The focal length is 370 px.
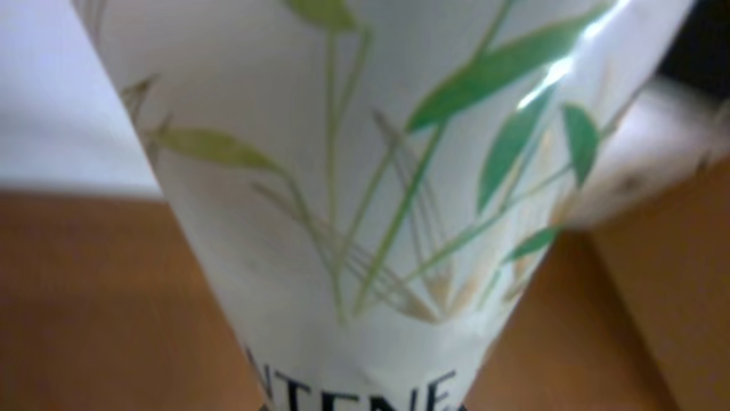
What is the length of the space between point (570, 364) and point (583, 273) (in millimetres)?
271

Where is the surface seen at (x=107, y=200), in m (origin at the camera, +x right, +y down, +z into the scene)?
(-0.379, -0.008, 0.537)

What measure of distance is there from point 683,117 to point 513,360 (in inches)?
20.93

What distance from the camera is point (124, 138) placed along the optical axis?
1.499 ft

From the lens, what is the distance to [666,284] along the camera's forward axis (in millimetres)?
878

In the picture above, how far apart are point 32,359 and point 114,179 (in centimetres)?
23.6

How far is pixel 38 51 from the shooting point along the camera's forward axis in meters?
0.342

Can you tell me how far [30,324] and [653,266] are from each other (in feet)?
3.932

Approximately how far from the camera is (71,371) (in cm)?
42.6

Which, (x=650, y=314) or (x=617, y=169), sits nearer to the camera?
(x=617, y=169)

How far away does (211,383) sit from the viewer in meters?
0.479

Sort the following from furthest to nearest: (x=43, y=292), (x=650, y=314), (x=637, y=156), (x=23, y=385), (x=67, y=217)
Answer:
(x=650, y=314) → (x=637, y=156) → (x=67, y=217) → (x=43, y=292) → (x=23, y=385)

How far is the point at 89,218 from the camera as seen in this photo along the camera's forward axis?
1.690 ft

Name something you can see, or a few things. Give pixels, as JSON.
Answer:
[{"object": "white tube", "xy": [365, 171]}]

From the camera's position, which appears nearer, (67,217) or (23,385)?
(23,385)

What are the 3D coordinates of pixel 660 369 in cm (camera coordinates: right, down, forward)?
(70.7, 39.2, 88.0)

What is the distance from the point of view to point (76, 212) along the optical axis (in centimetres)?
51.1

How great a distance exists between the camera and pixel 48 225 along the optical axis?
1.607 feet
